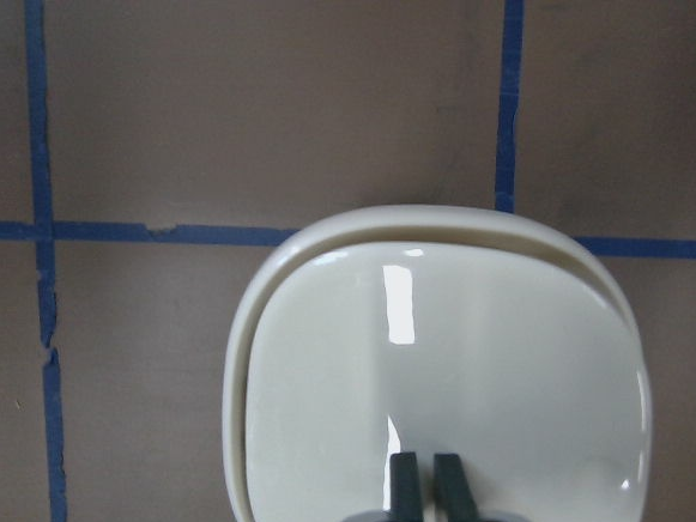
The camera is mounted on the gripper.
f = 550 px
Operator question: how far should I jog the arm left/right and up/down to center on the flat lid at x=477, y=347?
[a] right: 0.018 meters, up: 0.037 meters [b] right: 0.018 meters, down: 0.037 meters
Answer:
[a]
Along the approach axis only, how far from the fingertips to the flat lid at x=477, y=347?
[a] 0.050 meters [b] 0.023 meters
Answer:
[b]
